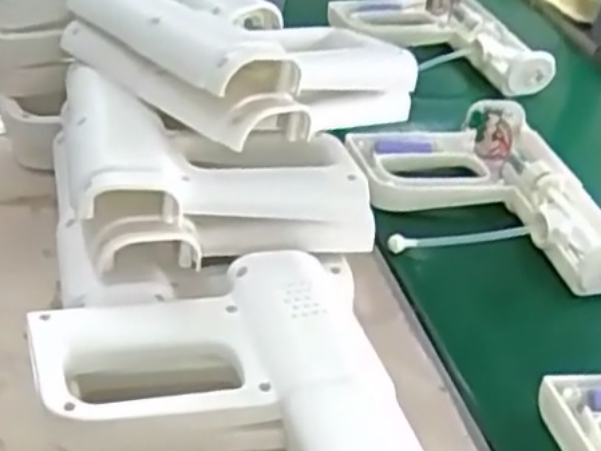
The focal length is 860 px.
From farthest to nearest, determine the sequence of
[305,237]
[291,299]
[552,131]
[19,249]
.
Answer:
[552,131] > [19,249] > [305,237] > [291,299]

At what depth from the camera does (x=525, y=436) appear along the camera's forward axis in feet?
1.834

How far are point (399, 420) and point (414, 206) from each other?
0.315 m

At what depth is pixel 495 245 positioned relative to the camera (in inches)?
27.37

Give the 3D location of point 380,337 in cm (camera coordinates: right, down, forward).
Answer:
(5.4, 7.6, 58.5)

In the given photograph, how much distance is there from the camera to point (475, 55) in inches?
36.79

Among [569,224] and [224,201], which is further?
[569,224]

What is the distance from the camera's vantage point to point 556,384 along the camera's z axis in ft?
1.829

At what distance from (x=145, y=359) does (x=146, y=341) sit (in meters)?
0.010

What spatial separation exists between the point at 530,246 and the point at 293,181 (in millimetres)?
251

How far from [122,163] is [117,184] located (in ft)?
0.040

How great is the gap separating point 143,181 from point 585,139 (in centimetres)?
72.6

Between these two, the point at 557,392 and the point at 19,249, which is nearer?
the point at 557,392

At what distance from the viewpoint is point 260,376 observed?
17.91 inches

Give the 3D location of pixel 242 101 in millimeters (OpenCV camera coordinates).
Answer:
(-36, -77, 528)

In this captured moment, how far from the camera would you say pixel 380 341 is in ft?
1.910

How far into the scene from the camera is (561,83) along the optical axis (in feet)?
3.712

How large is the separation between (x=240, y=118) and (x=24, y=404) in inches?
8.54

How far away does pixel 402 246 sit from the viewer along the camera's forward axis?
68.3 cm

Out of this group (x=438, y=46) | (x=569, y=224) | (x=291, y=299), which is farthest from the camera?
(x=438, y=46)

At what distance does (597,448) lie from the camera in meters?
0.528

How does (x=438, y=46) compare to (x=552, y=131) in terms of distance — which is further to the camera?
(x=552, y=131)

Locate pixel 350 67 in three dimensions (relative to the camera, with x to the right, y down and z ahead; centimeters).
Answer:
(3.5, -11.1, 60.4)
